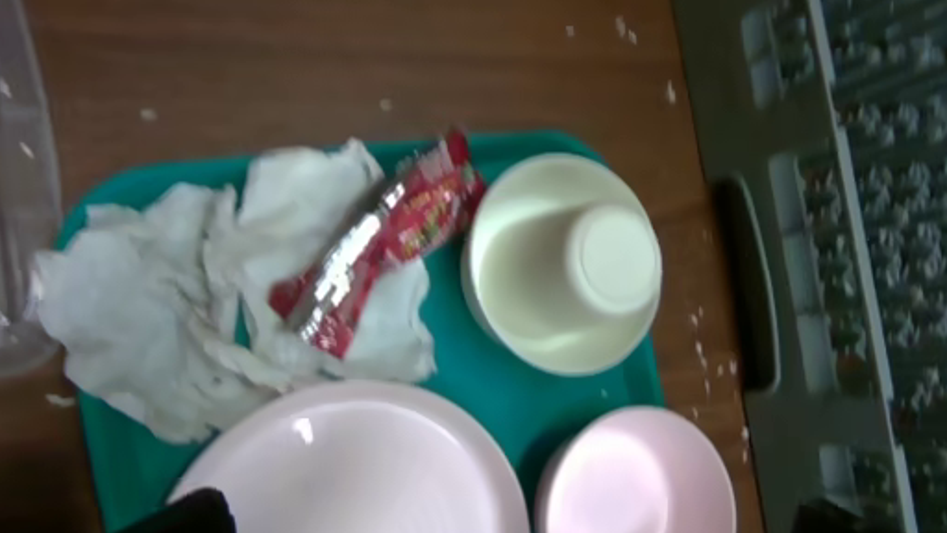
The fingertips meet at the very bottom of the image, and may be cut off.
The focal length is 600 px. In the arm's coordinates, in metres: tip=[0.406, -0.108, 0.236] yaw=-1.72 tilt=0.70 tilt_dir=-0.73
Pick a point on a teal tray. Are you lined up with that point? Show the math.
Teal tray: at (139, 465)
Going straight down, the gripper lands at: (324, 423)
Offset right in the picture ~ -0.080 m
Offset up in the picture ~ -0.019 m
Picture right, in the arm's axes = (cos(yaw), sin(yaw)) = (cos(-1.72), sin(-1.72)) = (-0.149, -0.989)
Picture up, in the arm's axes = (-sin(yaw), cos(yaw)) = (0.989, -0.149)
Move = offset right * picture right + offset up * picture up = -0.080 * (-0.149, -0.989) + (-0.019) * (0.989, -0.149) = (-0.007, 0.082) m
Target = tip + move = (0.406, -0.108) + (-0.007, 0.082) = (0.399, -0.026) m
Length of the move = sqrt((-0.007)**2 + 0.082**2) = 0.082 m
Lined up (within 0.02 m)? 0.082 >= 0.02, so no
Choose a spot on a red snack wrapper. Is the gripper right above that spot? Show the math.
Red snack wrapper: at (420, 208)
Going straight down, the gripper lands at: (324, 423)
Offset right in the picture ~ 0.040 m
Offset up in the picture ~ 0.109 m
Picture right, in the arm's axes = (cos(yaw), sin(yaw)) = (cos(-1.72), sin(-1.72)) = (-0.149, -0.989)
Picture up, in the arm's axes = (-sin(yaw), cos(yaw)) = (0.989, -0.149)
Move = offset right * picture right + offset up * picture up = 0.040 * (-0.149, -0.989) + 0.109 * (0.989, -0.149) = (0.102, -0.056) m
Target = tip + move = (0.406, -0.108) + (0.102, -0.056) = (0.508, -0.164) m
Length of the move = sqrt(0.102**2 + (-0.056)**2) = 0.116 m
Lined up (within 0.02 m)? 0.116 >= 0.02, so no
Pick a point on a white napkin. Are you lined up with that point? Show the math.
White napkin: at (148, 282)
Going straight down, the gripper lands at: (324, 423)
Offset right in the picture ~ -0.079 m
Offset up in the picture ~ 0.063 m
Picture right, in the arm's axes = (cos(yaw), sin(yaw)) = (cos(-1.72), sin(-1.72)) = (-0.149, -0.989)
Picture up, in the arm's axes = (-sin(yaw), cos(yaw)) = (0.989, -0.149)
Move = offset right * picture right + offset up * picture up = -0.079 * (-0.149, -0.989) + 0.063 * (0.989, -0.149) = (0.074, 0.069) m
Target = tip + move = (0.406, -0.108) + (0.074, 0.069) = (0.480, -0.039) m
Length of the move = sqrt(0.074**2 + 0.069**2) = 0.101 m
Lined up (within 0.02 m)? 0.101 >= 0.02, so no
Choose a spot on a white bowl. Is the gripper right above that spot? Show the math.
White bowl: at (563, 250)
Going straight down, the gripper lands at: (324, 423)
Offset right in the picture ~ 0.098 m
Offset up in the picture ~ 0.083 m
Picture right, in the arm's axes = (cos(yaw), sin(yaw)) = (cos(-1.72), sin(-1.72)) = (-0.149, -0.989)
Picture up, in the arm's axes = (-sin(yaw), cos(yaw)) = (0.989, -0.149)
Move = offset right * picture right + offset up * picture up = 0.098 * (-0.149, -0.989) + 0.083 * (0.989, -0.149) = (0.067, -0.109) m
Target = tip + move = (0.406, -0.108) + (0.067, -0.109) = (0.473, -0.217) m
Length of the move = sqrt(0.067**2 + (-0.109)**2) = 0.128 m
Lined up (within 0.02 m)? 0.128 >= 0.02, so no
